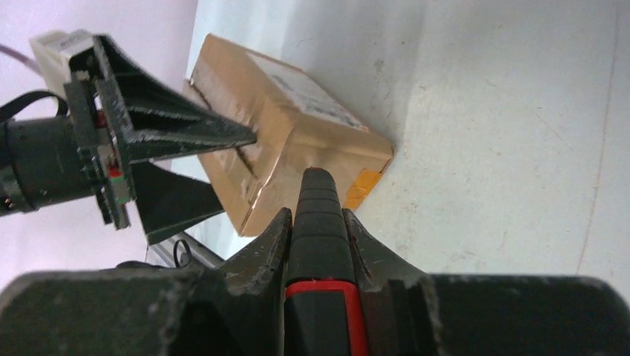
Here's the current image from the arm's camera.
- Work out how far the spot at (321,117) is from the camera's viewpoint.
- About 236 mm.
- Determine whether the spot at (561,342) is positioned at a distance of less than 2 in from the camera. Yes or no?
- Yes
